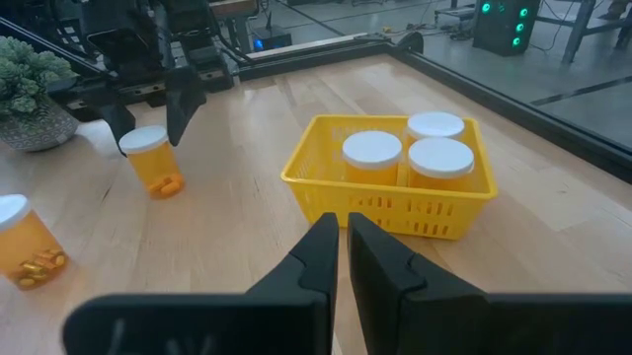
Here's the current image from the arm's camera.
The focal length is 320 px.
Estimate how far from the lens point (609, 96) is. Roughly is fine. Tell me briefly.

2279 millimeters from the camera.

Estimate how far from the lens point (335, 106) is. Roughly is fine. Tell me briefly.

479 millimeters from the camera.

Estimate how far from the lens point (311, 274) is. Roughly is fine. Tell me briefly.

64 millimeters from the camera.

